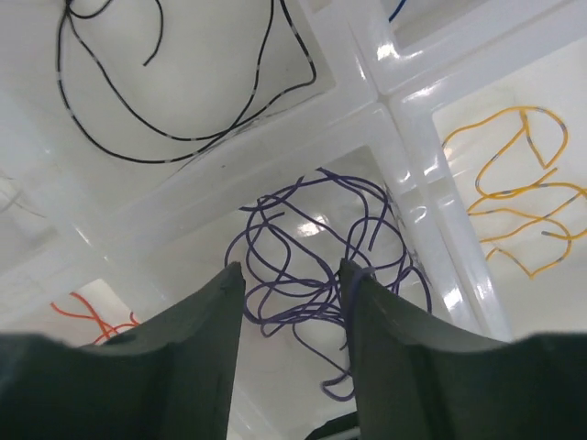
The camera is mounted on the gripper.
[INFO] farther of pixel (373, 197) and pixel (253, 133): pixel (373, 197)
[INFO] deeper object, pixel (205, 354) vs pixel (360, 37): pixel (360, 37)
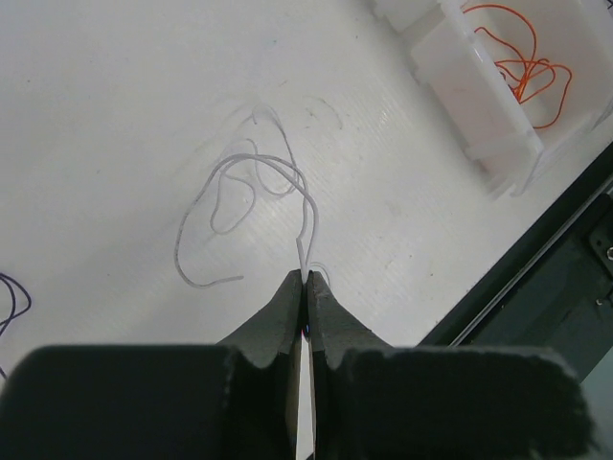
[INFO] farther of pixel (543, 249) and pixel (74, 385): pixel (543, 249)
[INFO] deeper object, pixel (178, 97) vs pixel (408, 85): pixel (408, 85)
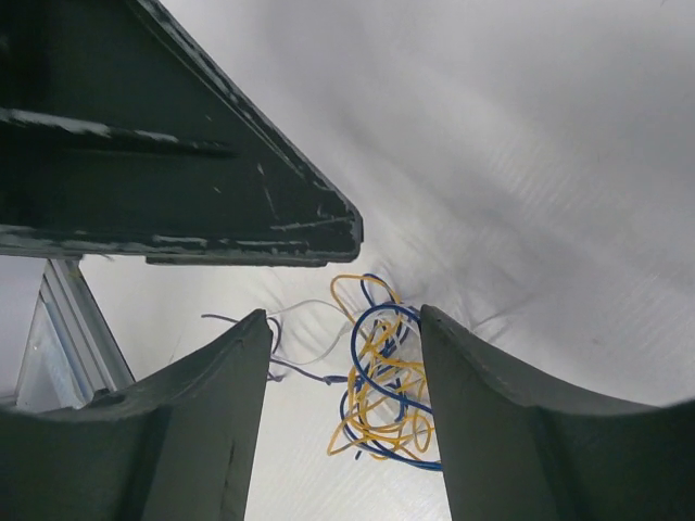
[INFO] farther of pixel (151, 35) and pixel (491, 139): pixel (491, 139)
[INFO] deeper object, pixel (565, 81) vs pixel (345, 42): pixel (345, 42)
